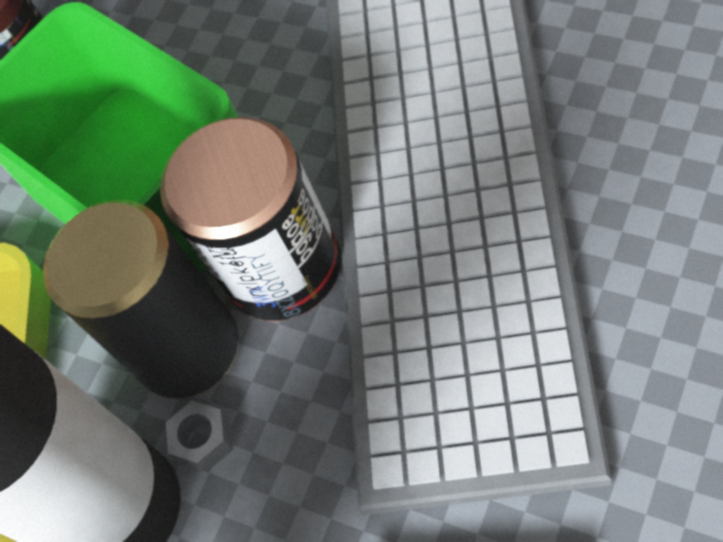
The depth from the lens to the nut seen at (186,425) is 0.59 m.
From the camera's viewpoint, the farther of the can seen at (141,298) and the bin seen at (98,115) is the bin.
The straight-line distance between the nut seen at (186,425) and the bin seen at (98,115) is 0.25 m.
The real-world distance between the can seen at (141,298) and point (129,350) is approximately 0.05 m.
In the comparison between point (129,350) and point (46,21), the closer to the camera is point (129,350).
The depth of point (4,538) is 0.58 m.
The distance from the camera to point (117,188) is 0.69 m.
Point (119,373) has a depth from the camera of 0.63 m.
